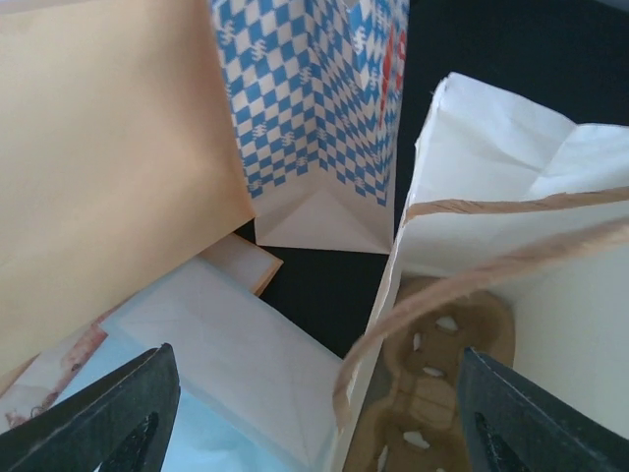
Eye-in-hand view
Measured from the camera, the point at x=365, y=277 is 41.1 cm away.
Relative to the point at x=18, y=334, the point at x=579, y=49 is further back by 26.5 cm.
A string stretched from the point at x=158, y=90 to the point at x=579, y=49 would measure 56.7 cm.
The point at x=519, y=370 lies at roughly 30.4 cm from the camera.
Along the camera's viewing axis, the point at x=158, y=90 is 28.6 cm out.
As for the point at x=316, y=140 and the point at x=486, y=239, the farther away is the point at x=316, y=140.
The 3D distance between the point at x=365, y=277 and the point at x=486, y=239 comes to 17.3 cm.
